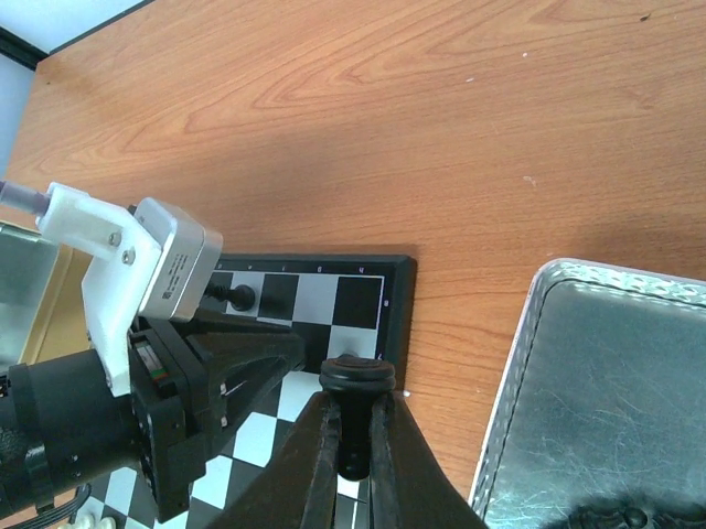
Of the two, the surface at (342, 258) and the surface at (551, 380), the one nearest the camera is the surface at (551, 380).
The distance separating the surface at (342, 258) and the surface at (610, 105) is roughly 17.8 cm.
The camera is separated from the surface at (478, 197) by 26.3 cm.
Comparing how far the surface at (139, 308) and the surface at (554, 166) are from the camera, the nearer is the surface at (139, 308).
